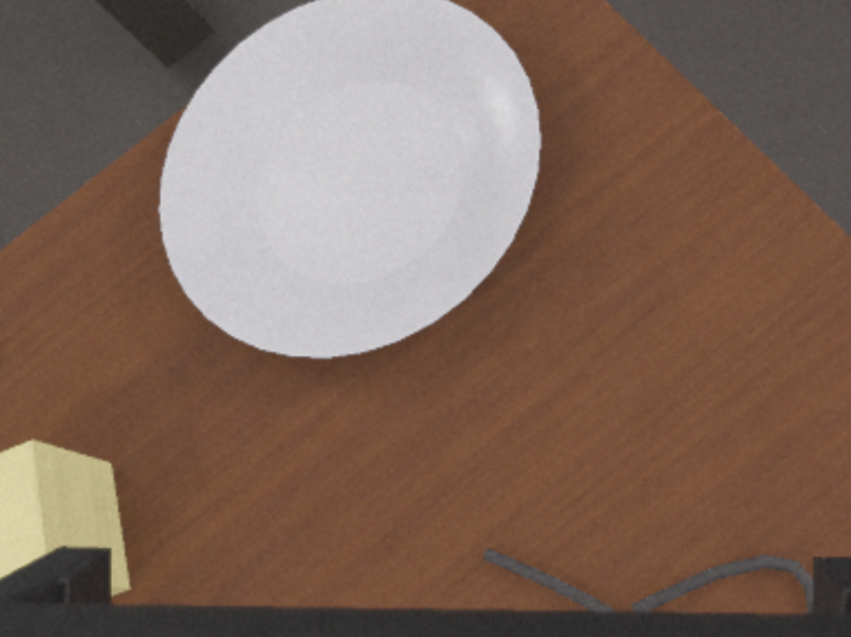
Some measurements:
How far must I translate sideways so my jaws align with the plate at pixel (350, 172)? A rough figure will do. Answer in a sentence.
Relative to the jaws, the side-to-side position of the plate is 3 inches to the left.

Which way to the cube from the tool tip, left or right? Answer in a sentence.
The cube lies to the gripper's left.

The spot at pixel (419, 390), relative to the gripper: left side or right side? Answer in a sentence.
Aligning the TCP with the spot at pixel (419, 390) requires a shift to the left.

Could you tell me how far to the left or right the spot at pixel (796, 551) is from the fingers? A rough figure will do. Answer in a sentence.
The lateral move that lines the hand up with the spot at pixel (796, 551) is 4 inches to the right.

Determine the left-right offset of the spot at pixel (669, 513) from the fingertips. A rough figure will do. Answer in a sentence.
The left-right offset of the spot at pixel (669, 513) with respect to the end effector is 3 inches to the right.

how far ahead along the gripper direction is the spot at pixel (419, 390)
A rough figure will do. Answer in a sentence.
The spot at pixel (419, 390) lies ahead of the gripper tips, along the gripper axis, by 13 inches.

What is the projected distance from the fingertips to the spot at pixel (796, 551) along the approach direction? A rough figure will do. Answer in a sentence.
Measured along the approach axis, the fingertips are short of the spot at pixel (796, 551) by 10 inches.

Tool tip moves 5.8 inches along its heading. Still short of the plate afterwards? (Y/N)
Y

